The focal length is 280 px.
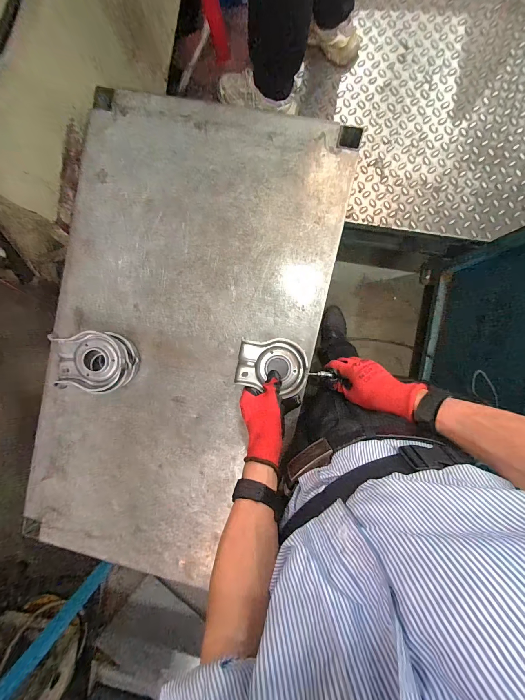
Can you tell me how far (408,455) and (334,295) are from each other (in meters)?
0.98

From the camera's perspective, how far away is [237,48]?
2.724 feet

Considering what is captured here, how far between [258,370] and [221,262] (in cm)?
21.0

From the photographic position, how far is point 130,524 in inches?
22.24

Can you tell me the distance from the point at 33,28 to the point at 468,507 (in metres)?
0.90

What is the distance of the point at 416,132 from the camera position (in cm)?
88.4

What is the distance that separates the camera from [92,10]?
547mm

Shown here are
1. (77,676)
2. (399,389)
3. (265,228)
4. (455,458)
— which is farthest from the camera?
(77,676)

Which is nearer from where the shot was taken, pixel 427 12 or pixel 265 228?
pixel 265 228

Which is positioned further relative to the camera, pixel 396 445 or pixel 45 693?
pixel 45 693

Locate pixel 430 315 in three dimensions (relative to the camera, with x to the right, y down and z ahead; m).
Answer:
(0.664, -0.138, 1.116)

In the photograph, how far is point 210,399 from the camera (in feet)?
1.76

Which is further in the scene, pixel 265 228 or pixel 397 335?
pixel 397 335

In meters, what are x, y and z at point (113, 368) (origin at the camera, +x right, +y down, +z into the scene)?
(-0.269, 0.034, 0.510)

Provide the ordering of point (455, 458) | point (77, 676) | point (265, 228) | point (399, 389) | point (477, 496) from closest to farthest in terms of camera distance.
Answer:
point (477, 496), point (455, 458), point (399, 389), point (265, 228), point (77, 676)

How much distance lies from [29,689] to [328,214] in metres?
2.02

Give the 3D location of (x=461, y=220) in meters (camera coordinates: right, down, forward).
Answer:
(0.627, -0.408, 0.887)

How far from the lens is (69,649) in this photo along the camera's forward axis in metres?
1.26

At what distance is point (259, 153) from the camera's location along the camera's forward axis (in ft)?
1.64

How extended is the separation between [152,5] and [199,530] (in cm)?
125.8

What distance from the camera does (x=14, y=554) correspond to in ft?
4.80

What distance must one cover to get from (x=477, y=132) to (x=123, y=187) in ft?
3.46

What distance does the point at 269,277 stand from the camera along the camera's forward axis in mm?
513
